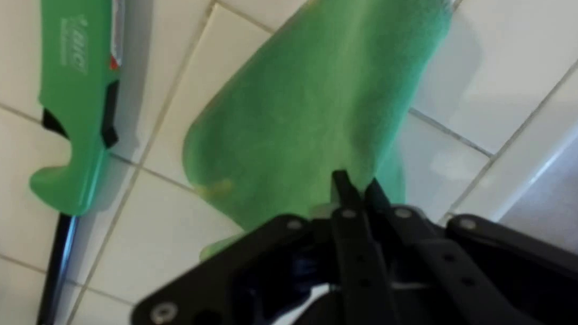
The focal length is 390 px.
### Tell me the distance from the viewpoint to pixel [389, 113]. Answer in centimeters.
14.5cm.

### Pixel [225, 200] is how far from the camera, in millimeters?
216mm.

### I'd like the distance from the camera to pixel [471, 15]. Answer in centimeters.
20.7cm.

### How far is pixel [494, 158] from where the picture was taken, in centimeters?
24.5cm.

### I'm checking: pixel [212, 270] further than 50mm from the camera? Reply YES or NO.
YES.

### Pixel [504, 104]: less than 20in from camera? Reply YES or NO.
YES.

